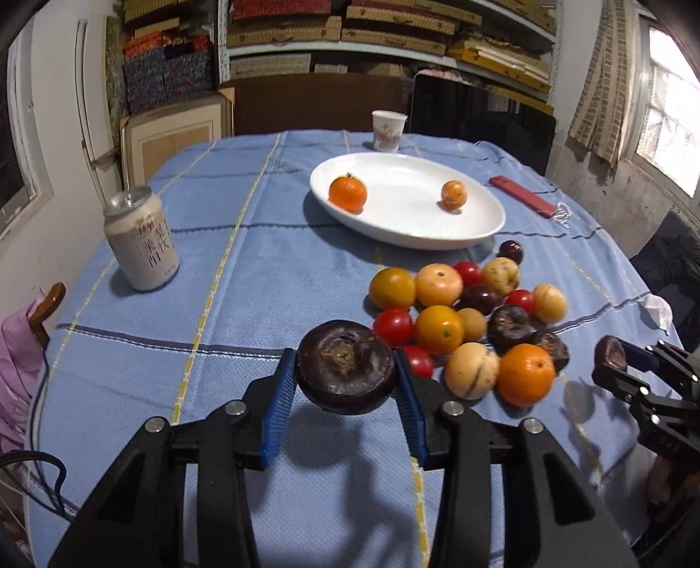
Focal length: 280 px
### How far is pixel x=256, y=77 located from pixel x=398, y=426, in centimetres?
141.4 cm

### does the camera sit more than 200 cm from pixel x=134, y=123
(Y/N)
N

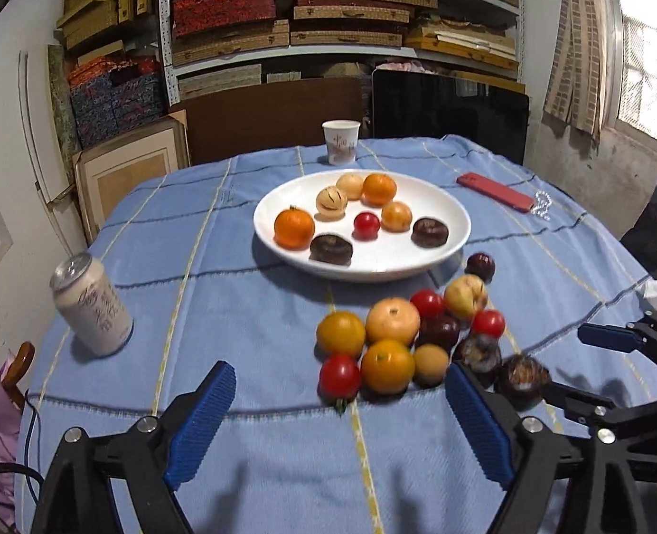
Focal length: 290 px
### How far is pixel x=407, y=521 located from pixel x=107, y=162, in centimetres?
156.4 cm

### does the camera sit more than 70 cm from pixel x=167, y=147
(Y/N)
Y

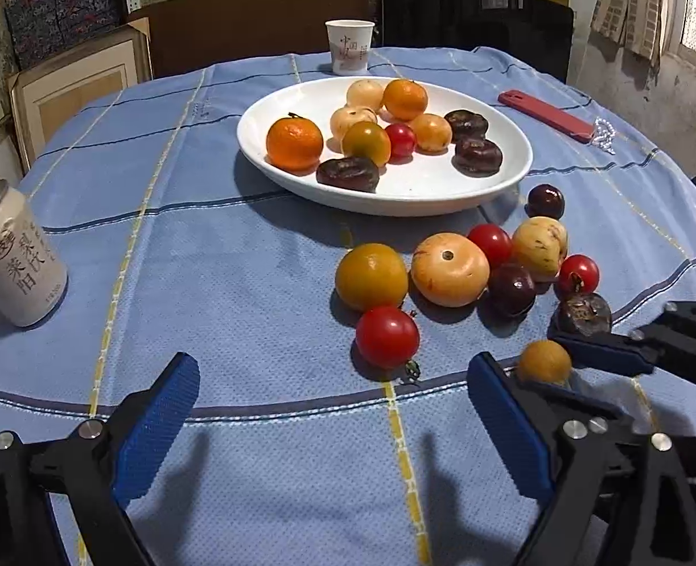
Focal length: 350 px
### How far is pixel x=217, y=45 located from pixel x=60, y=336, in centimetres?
121.0 cm

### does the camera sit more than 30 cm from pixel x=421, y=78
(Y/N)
Y

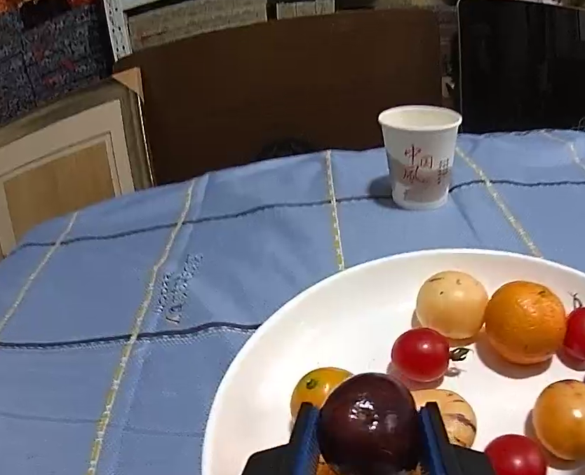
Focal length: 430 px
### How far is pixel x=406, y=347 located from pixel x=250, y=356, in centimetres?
7.8 cm

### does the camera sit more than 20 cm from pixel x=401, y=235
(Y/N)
Y

